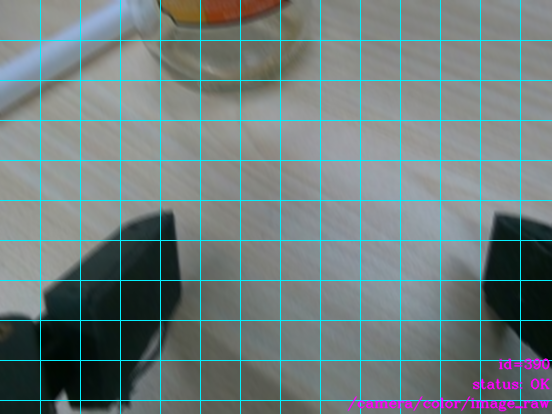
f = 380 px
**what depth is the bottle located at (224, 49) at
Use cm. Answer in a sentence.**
It's roughly 11.7 cm from the lens.

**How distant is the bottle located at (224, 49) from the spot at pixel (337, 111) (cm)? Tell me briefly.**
approx 4.2 cm

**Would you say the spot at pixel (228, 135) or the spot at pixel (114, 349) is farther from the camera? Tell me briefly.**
The spot at pixel (228, 135), by depth.

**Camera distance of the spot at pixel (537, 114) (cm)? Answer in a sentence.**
It's roughly 12.3 cm from the lens.

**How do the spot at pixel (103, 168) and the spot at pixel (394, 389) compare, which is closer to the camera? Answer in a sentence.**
That's the spot at pixel (394, 389).

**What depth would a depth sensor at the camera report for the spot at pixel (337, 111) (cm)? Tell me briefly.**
About 12.8 cm from the camera.

